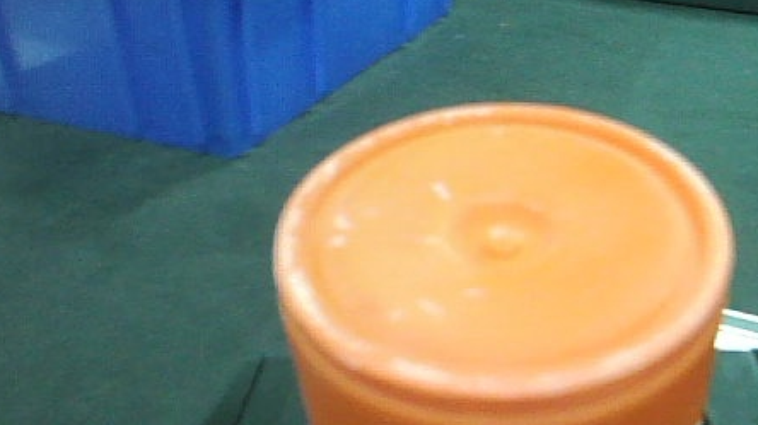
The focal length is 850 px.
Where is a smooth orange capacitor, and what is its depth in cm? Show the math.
Location: (506, 273)
Edges: (296, 360), (711, 360)
Span in pixels = 711 - 296 = 415 px
Real span ~ 3.8 cm
Distance = focal length * real span / span in pixels = 850 * 3.8 / 415 = 7.8 cm
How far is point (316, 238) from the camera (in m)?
0.081
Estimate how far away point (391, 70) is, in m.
0.866
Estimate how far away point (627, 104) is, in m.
0.808
